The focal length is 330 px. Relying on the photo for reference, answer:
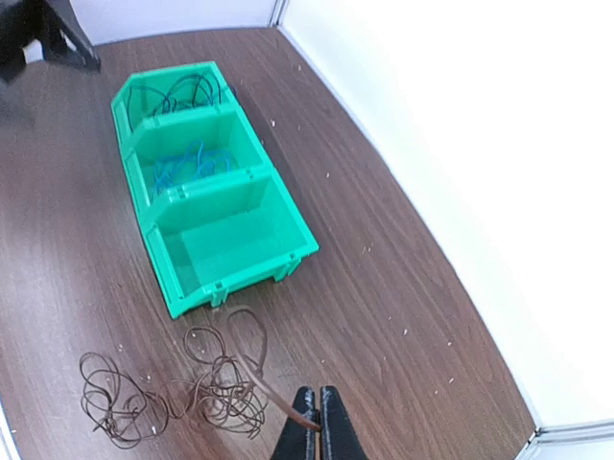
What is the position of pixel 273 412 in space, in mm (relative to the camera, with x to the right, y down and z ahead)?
(-44, 217, 340)

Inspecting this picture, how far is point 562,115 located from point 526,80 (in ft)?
0.24

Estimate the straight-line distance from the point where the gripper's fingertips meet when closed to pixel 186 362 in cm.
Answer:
30.1

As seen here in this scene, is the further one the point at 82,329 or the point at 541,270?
the point at 541,270

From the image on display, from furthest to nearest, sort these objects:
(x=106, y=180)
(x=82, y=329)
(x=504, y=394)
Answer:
1. (x=504, y=394)
2. (x=106, y=180)
3. (x=82, y=329)

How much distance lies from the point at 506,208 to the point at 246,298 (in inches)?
16.18

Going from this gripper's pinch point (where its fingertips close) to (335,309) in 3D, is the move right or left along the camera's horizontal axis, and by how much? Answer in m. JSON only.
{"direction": "right", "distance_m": 0.030}

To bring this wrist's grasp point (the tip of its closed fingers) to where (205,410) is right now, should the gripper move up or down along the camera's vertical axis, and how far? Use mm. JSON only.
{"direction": "down", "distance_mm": 152}

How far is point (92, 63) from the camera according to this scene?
0.15 meters

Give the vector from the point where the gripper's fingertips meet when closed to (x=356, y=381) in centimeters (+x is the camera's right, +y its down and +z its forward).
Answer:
(5.7, 14.6, 29.8)

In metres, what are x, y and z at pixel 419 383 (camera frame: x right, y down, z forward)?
(0.155, 0.224, 0.414)

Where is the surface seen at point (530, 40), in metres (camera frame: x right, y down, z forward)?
(0.303, -0.260, 0.329)

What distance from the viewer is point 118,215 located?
1.275 feet

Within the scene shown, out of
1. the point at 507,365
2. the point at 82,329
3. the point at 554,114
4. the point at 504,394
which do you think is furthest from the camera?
the point at 507,365

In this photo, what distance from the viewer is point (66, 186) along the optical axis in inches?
14.82

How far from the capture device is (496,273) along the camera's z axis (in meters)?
0.49

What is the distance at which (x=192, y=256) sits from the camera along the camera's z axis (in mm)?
398

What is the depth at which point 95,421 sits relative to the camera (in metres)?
0.26

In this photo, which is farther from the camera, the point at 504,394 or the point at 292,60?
the point at 292,60

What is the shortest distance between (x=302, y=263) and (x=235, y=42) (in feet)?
1.80

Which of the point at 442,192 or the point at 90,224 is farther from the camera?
the point at 442,192

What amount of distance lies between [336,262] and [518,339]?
0.37m

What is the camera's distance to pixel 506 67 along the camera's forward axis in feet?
1.24

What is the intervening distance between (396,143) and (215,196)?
0.38 meters

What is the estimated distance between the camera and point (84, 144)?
41.7 cm

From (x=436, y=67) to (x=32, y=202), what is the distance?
26.20 inches

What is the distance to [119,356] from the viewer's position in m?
0.31
